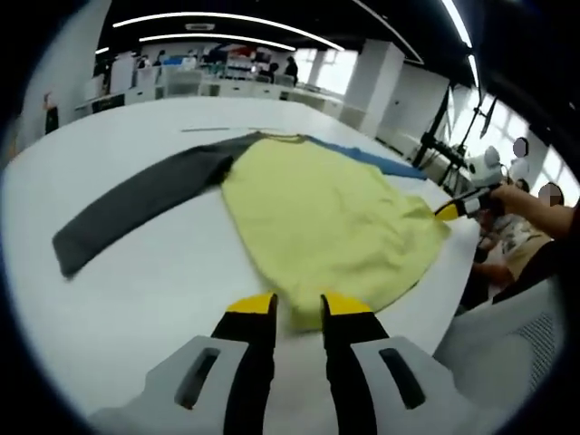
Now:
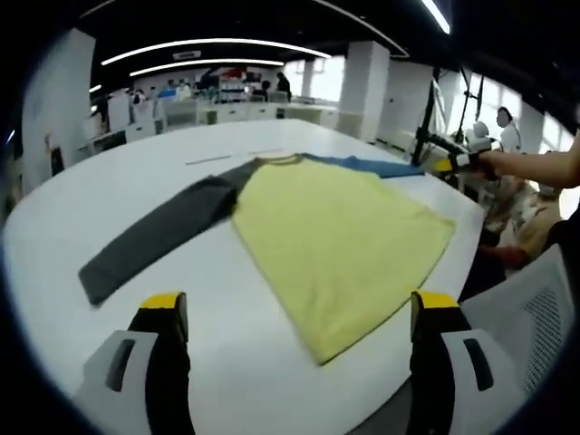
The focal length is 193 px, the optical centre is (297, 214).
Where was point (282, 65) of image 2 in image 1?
[293, 51]
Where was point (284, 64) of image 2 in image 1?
[295, 50]
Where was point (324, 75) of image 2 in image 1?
[334, 67]
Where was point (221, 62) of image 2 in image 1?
[232, 38]
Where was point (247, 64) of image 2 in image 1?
[258, 45]
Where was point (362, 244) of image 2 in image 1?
[360, 236]
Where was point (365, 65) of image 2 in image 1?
[377, 64]
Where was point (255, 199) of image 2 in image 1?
[250, 173]
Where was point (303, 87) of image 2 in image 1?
[310, 75]
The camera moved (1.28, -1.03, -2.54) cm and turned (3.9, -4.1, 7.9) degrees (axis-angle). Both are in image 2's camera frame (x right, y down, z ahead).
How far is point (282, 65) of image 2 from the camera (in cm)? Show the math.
In image 1: (293, 51)
Lens distortion: too large to triangulate
Depth by eye ~ 500.5 cm
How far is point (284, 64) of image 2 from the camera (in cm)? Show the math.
In image 1: (295, 50)
Lens distortion: too large to triangulate
Depth by eye ~ 503.7 cm
